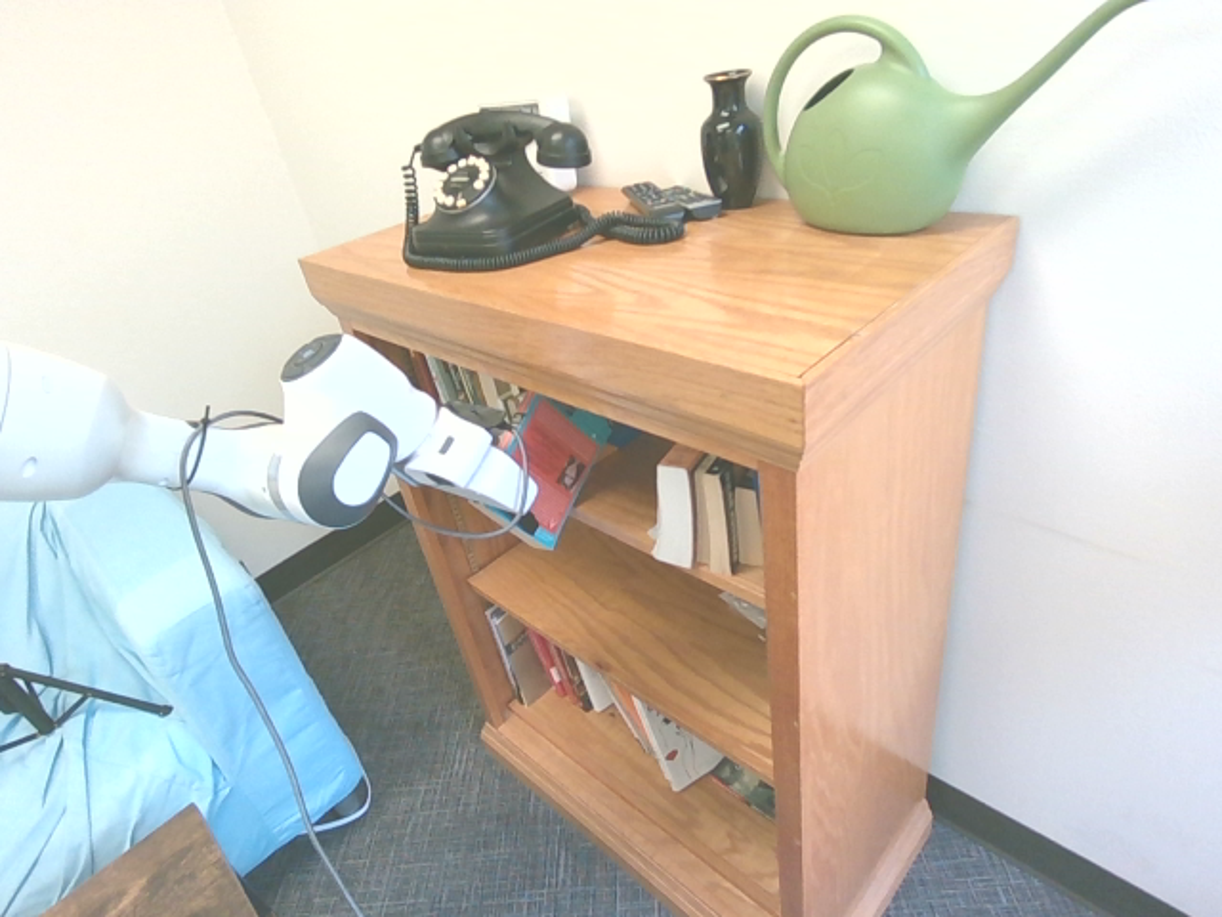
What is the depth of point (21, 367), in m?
0.485
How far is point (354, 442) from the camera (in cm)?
67.2
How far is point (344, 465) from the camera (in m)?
0.666
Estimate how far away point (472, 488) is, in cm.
75.5
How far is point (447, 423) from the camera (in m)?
0.770
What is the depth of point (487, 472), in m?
0.759
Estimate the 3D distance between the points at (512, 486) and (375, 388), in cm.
16.8
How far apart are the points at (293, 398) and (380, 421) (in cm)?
7.8
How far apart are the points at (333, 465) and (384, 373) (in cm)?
10.6
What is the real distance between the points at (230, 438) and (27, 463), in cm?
23.0
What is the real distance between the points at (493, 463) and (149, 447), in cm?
30.2
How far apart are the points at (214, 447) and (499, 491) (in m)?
0.268
